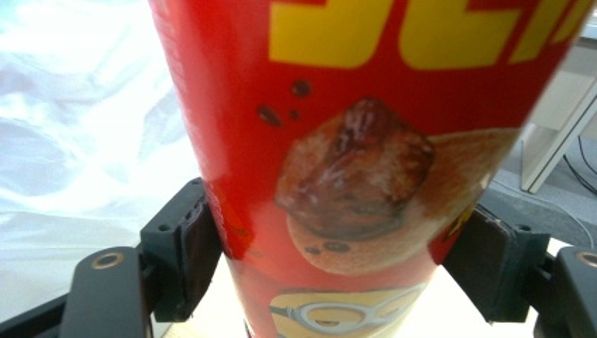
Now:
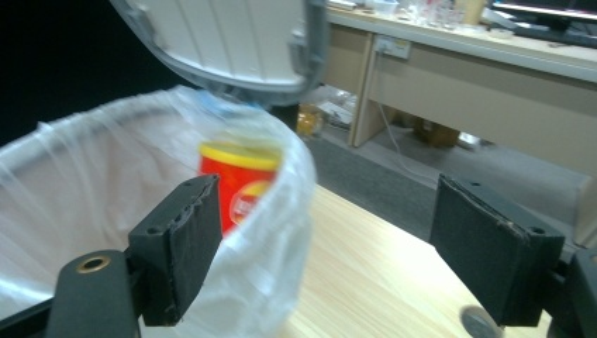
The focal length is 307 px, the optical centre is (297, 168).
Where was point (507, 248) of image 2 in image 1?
on the gripper
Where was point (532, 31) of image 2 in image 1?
out of view
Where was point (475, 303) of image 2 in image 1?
hidden
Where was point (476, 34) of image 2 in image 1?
out of view
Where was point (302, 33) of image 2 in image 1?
out of view
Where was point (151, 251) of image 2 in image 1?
on the gripper
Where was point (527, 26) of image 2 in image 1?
out of view
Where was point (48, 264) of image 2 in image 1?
out of view
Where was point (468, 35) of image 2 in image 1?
out of view
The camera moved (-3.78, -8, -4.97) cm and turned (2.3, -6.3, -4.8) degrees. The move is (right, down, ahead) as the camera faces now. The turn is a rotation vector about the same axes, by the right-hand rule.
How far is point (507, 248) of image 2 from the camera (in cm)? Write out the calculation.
In image 1: it moves with the camera, so can't triangulate
Depth by eye ≈ 6.8 cm
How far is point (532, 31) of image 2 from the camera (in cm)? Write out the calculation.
In image 1: out of view, so can't triangulate
Depth by eye ≈ 130.3 cm
